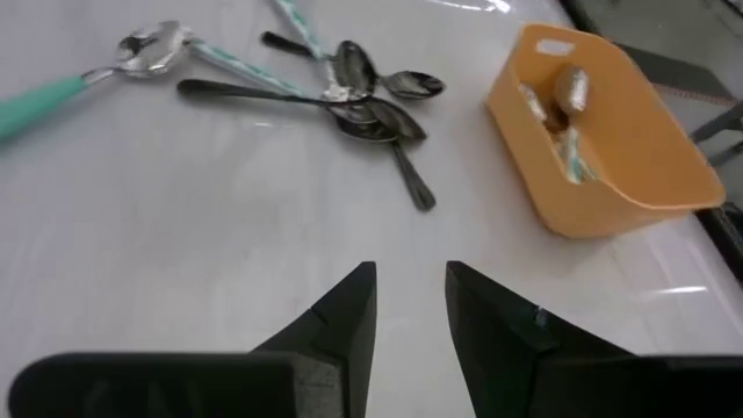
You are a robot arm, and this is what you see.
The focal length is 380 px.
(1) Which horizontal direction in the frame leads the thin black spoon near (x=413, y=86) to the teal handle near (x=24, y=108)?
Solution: left
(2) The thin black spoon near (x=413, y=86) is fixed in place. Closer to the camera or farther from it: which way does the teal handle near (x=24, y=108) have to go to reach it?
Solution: farther
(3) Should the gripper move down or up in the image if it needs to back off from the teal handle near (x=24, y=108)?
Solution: down
